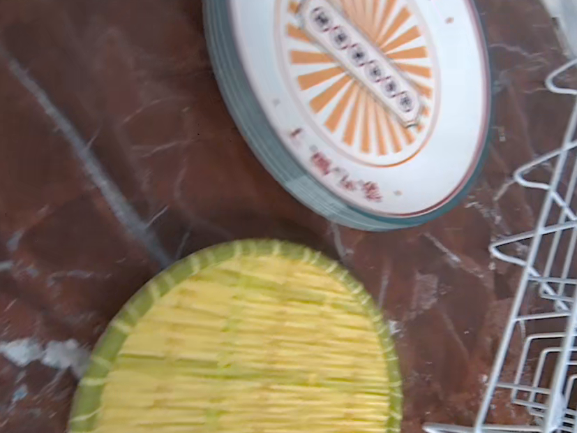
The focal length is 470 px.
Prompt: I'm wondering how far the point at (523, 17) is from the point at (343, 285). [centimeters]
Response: 33.1 centimeters.

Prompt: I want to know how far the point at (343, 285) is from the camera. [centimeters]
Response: 28.1 centimeters.

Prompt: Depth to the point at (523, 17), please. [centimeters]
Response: 43.9 centimeters.

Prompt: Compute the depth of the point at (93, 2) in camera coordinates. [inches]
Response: 10.4 inches.

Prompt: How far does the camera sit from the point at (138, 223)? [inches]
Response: 10.1 inches.

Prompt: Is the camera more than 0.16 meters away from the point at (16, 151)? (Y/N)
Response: Y.

